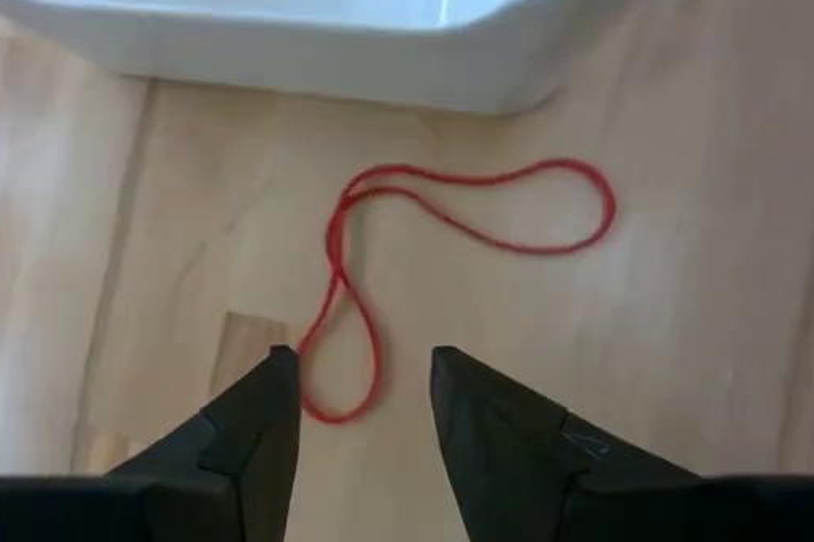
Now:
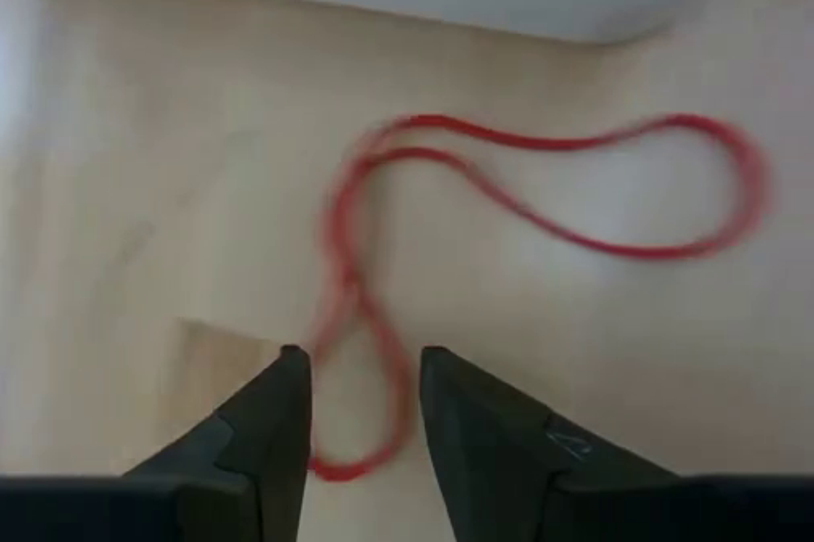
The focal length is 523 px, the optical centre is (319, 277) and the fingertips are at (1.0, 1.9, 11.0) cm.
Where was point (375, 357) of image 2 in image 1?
[363, 330]
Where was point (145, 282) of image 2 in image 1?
[201, 284]
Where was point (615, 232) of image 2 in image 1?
[521, 238]
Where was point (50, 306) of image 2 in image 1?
[135, 302]
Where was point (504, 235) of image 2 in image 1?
[446, 242]
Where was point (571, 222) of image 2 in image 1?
[492, 232]
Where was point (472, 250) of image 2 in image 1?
[426, 254]
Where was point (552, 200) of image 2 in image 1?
[479, 218]
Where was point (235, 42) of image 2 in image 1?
[266, 122]
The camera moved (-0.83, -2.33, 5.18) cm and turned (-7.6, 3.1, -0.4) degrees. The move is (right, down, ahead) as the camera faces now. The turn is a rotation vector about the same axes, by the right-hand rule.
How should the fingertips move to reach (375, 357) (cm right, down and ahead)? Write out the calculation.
In image 1: (363, 330)
Lens distortion: small
Without the rotation = (363, 330) rotated by (7.6, -3.1, 0.4) degrees = (334, 261)
Shift in y = 261 - 357 = -96 px
Pixels from centre = 261 - 277 = -16 px
Depth = (focal length × move down - pixels from centre × move ahead) / shift = (523 × (-2.33) - (-16) × 5.18) / (-96) = (-1218.59 - (-82.88)) / (-96) = -1135.71 / (-96) = 11.8 cm
Right of the camera = (x - centre x) × depth / focal length = (375 - 319) × 11.8 / 523 = 1.3 cm
Down from the camera = (y - centre y) × depth / focal length = (357 - 277) × 11.8 / 523 = 1.8 cm
From the fingertips = (right, down, depth) - fingertips = (1.3, 1.8, 11.8) - (1.0, 1.9, 11.0) = (0.3, -0.1, 0.8) cm
Would the fingertips close on that exact spot? maybe
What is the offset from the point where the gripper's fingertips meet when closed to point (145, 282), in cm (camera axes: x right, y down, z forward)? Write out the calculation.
In image 1: (201, 284)
Lens distortion: small
Without the rotation = (201, 284) rotated by (7.6, -3.1, 0.4) degrees = (170, 213)
Shift in y = 213 - 282 = -69 px
Pixels from centre = 213 - 277 = -64 px
Depth = (focal length × move down - pixels from centre × move ahead) / shift = (523 × (-2.33) - (-64) × 5.18) / (-69) = (-1218.59 - (-331.52)) / (-69) = -887.07 / (-69) = 12.9 cm
Right of the camera = (x - centre x) × depth / focal length = (145 - 319) × 12.9 / 523 = -4.3 cm
Down from the camera = (y - centre y) × depth / focal length = (282 - 277) × 12.9 / 523 = 0.1 cm
From the fingertips = (right, down, depth) - fingertips = (-4.3, 0.1, 12.9) - (1.0, 1.9, 11.0) = (-5.3, -1.8, 1.9) cm
Would the fingertips close on that exact spot? no
